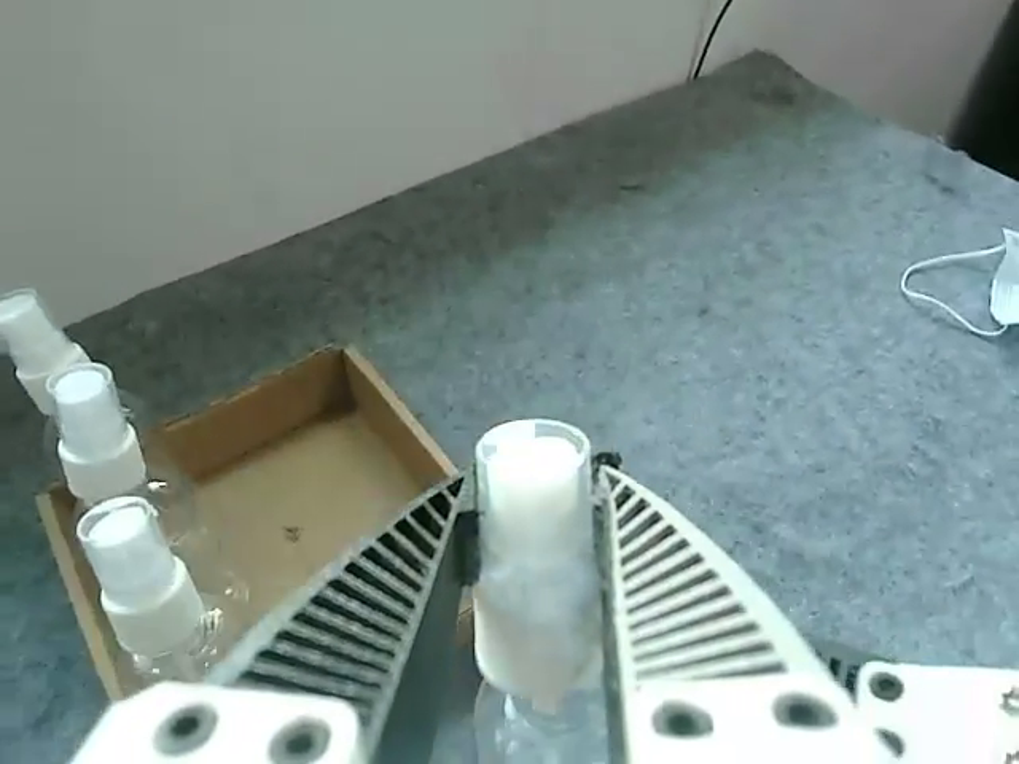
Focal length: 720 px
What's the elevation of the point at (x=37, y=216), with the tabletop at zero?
2.7 inches
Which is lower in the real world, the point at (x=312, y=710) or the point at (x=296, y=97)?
The point at (x=296, y=97)
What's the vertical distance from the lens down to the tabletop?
12.0 inches
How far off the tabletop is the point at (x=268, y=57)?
4.5 inches
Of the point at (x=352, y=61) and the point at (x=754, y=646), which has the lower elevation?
The point at (x=352, y=61)
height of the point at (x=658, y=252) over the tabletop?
0.0 inches
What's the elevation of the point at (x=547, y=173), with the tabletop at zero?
0.0 inches
